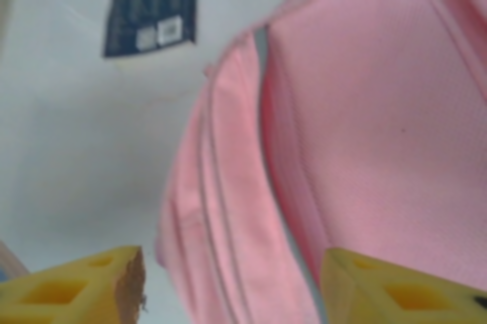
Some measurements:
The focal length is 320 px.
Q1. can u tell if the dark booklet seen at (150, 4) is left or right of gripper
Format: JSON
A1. {"answer": "left"}

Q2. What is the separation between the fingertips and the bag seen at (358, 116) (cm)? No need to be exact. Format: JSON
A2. {"answer_cm": 10}

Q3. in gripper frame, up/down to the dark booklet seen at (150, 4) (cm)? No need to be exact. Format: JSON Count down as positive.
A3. {"down_cm": -6}

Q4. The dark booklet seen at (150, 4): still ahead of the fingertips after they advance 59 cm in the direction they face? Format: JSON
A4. {"answer": false}

